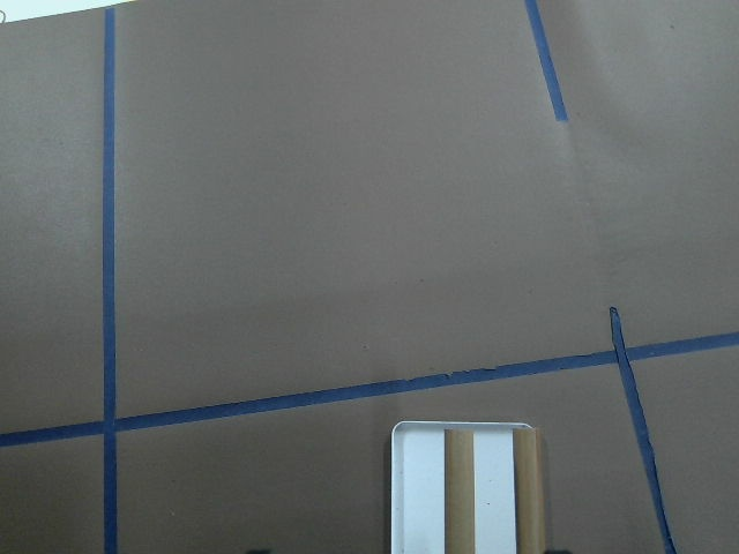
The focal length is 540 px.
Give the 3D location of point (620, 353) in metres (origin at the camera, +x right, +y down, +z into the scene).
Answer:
(0.193, 0.057, 0.413)

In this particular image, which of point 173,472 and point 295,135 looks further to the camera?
point 295,135

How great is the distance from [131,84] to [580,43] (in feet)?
1.356

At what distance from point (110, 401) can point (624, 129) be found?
480 millimetres

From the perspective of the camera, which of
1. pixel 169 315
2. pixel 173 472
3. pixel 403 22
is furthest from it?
pixel 403 22

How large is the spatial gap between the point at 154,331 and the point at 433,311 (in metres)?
0.226

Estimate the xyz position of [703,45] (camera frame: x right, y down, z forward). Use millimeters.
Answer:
(300, -211, 479)

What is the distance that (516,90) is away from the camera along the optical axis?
477 millimetres

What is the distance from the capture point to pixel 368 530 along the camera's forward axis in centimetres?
38.9

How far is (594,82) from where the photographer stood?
18.69 inches

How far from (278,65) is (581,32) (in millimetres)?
278

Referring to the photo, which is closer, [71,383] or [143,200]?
[71,383]

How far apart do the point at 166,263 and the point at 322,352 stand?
0.153 metres

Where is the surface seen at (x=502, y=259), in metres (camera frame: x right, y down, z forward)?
(0.108, -0.017, 0.437)

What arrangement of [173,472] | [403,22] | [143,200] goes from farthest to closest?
[403,22] > [143,200] > [173,472]

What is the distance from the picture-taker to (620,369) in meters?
0.410

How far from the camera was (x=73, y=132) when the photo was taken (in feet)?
1.598

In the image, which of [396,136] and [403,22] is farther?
[403,22]

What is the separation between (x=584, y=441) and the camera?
39.8 centimetres

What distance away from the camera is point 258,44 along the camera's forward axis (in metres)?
0.502

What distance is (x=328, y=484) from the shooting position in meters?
0.399

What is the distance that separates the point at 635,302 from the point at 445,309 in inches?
5.88

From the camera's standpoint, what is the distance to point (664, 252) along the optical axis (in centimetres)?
43.2
